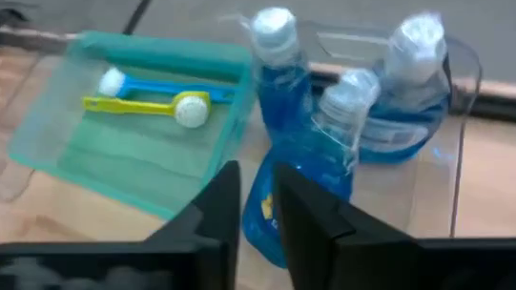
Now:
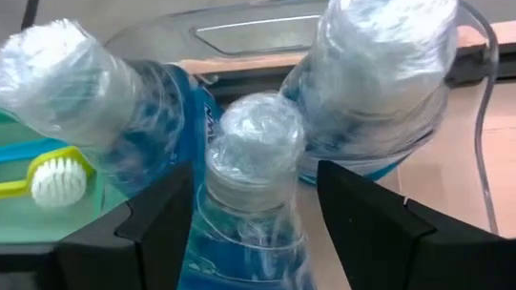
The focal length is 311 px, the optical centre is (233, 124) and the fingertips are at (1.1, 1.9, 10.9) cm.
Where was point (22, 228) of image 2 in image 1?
[154, 137]
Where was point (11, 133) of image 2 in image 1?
[156, 76]
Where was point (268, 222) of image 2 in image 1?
[344, 131]
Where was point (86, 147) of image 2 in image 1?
[267, 63]
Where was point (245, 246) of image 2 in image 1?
[331, 138]
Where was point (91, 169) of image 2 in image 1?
[210, 110]
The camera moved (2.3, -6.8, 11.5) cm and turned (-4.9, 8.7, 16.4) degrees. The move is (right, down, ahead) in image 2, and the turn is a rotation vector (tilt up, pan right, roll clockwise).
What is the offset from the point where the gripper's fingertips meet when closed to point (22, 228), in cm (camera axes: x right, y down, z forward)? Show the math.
Match in image 1: (154, 137)
Lens distortion: small
With the camera's turn undone = (154, 137) rotated by (4.9, -8.7, -16.4) degrees = (106, 140)
Disparity in y = 140 - 228 = -88 px
Pixels from centre = 140 - 124 = 16 px
Depth = (focal length · move down - pixels from centre · move ahead) / disparity = (311 · (-6.8) - 16 · 11.5) / (-88) = (-2114.8 - 184) / (-88) = -2298.8 / (-88) = 26.1 cm
Right of the camera ≈ -17.9 cm
Down from the camera ≈ 8.8 cm
Offset = (right, down, depth) - fingertips = (-17.9, 8.8, 26.1) - (1.1, 1.9, 10.9) = (-19.0, 6.9, 15.2) cm
Would the fingertips close on that exact spot? no
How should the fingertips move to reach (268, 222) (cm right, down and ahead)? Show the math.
Match in image 1: (344, 131)
Lens distortion: small
With the camera's turn undone = (344, 131) rotated by (4.9, -8.7, -16.4) degrees = (288, 81)
Disparity in y = 81 - 222 = -141 px
Pixels from centre = 81 - 124 = -43 px
Depth = (focal length · move down - pixels from centre · move ahead) / disparity = (311 · (-6.8) - (-43) · 11.5) / (-141) = (-2114.8 - (-494.5)) / (-141) = -1620.3 / (-141) = 11.5 cm
Right of the camera = (x - centre x) · depth / focal length = (268 - 233) · 11.5 / 311 = 1.3 cm
Down from the camera = (y - centre y) · depth / focal length = (222 - 124) · 11.5 / 311 = 3.6 cm
Offset = (right, down, depth) - fingertips = (1.3, 3.6, 11.5) - (1.1, 1.9, 10.9) = (0.2, 1.7, 0.6) cm
Would the fingertips close on that exact spot? no
